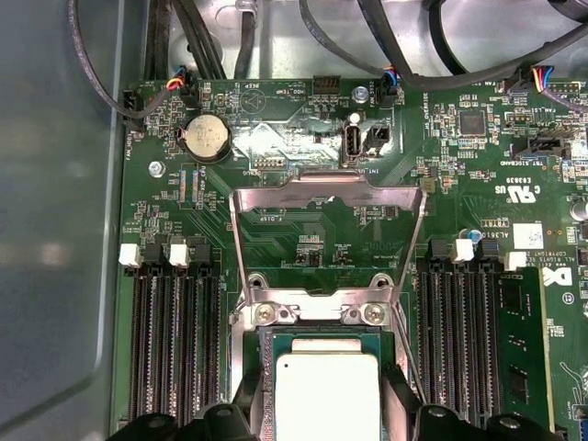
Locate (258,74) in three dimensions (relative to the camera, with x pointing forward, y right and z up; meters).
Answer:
(0.189, -0.018, 0.079)

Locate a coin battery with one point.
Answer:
[205, 139]

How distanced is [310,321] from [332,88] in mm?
105

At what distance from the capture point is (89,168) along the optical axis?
0.147 metres

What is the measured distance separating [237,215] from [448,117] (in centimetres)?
10.8

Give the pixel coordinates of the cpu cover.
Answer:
[326, 193]

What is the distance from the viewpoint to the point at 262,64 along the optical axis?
19.0 centimetres

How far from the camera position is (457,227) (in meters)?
0.164

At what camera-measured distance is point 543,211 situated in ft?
0.537

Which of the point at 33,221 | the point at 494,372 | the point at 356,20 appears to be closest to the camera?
the point at 33,221

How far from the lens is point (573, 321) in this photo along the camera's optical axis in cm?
15.8

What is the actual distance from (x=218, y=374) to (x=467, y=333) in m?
0.109

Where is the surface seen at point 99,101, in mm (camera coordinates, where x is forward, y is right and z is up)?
(154, -83, 53)

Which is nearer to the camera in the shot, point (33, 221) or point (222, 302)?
point (33, 221)

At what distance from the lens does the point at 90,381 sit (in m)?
0.146

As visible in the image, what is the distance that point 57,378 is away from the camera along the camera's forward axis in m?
0.127

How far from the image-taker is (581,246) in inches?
6.36

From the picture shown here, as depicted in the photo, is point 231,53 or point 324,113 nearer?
point 324,113

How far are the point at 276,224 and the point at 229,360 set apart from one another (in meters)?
0.063
